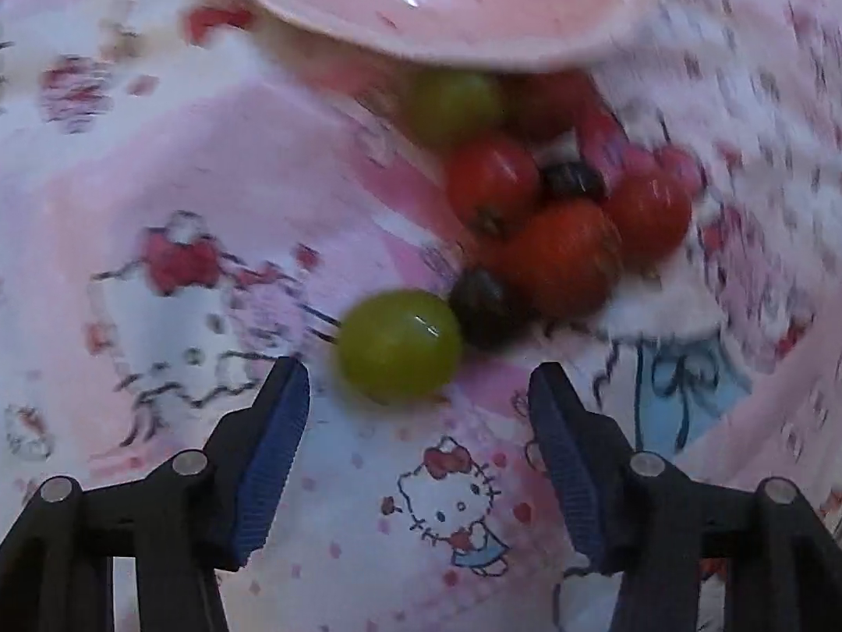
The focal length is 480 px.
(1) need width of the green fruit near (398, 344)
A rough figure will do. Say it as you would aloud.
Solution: three centimetres
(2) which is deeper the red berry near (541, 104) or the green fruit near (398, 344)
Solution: the red berry
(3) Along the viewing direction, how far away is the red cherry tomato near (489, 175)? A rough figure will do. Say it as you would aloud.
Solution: fourteen centimetres
